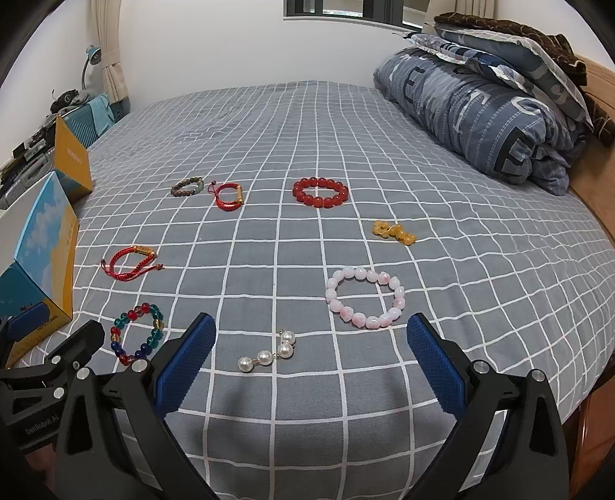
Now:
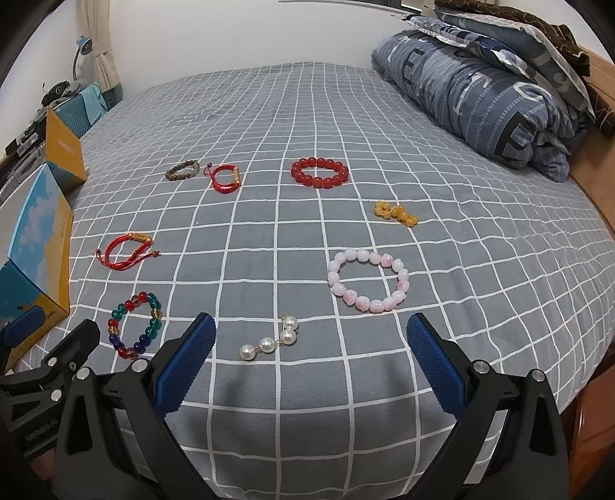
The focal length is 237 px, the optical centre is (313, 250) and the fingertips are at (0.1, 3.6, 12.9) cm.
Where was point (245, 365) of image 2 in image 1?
[242, 376]
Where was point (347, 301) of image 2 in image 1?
[344, 318]
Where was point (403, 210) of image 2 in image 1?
[401, 229]
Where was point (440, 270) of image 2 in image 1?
[436, 287]
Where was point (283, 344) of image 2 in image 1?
[280, 358]
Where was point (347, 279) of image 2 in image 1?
[345, 296]
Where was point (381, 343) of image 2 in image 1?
[376, 357]
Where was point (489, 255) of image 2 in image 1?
[486, 271]
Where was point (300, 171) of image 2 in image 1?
[301, 191]
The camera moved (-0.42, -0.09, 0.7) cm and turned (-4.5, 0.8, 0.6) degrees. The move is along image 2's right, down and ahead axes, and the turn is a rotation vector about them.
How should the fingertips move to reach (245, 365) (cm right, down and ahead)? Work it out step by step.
Same point in image 1: (242, 376)
Lens distortion: too large to triangulate
Depth ≈ 15.3 cm
Right of the camera ≈ -5.0 cm
Down from the camera ≈ 8.3 cm
Offset = (right, down, depth) - fingertips = (-5.0, 8.3, 15.3) - (0.1, 3.6, 12.9) = (-5.1, 4.7, 2.4) cm
Is that point where the fingertips would close? no
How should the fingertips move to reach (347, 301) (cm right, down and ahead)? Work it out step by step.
Same point in image 1: (344, 318)
Lens distortion: small
Corrected for the turn = (344, 318) rotated by (4.5, -0.8, -0.6) degrees = (341, 298)
Shift in x = 341 - 347 = -6 px, too small to triangulate
Depth ≈ 19.0 cm
Right of the camera = (x - centre x) · depth / focal length = (347 - 313) · 19.0 / 237 = 2.7 cm
Down from the camera = (y - centre y) · depth / focal length = (301 - 250) · 19.0 / 237 = 4.1 cm
Offset = (right, down, depth) - fingertips = (2.7, 4.1, 19.0) - (0.1, 3.6, 12.9) = (2.6, 0.5, 6.1) cm
Is that point where the fingertips would close? no
